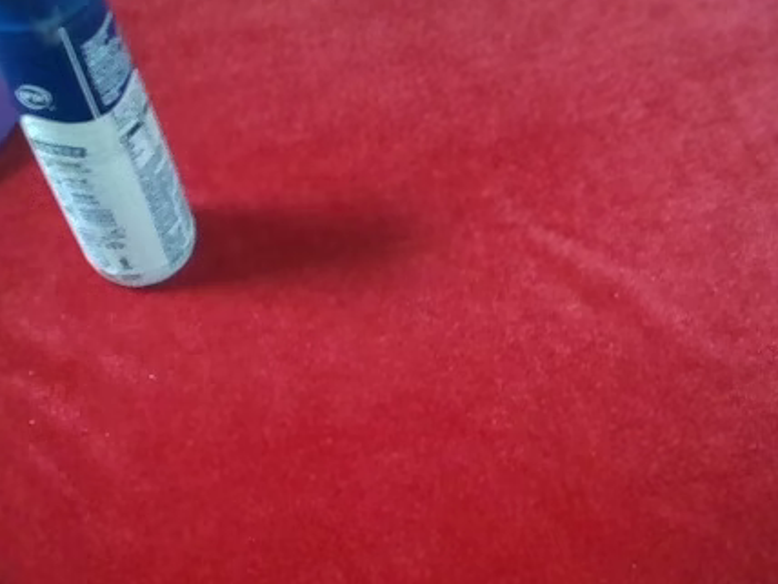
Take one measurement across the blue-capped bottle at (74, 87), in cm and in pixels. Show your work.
True size ≈ 4.6 cm
Edges: (20, 113), (132, 60)
Apparent size = sqrt((132 - 20)^2 + (113 - 60)^2) = 124 px
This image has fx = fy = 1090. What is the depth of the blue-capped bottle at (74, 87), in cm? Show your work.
Depth = focal length * true size / apparent size = 1090 * 4.6 / 124 = 40.4 cm
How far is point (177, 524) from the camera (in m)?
0.425
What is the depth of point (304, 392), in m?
0.453
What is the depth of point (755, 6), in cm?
55.8
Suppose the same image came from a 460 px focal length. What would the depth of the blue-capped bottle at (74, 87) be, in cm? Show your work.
Depth = focal length * true size / apparent size = 460 * 4.6 / 124 = 17.1 cm
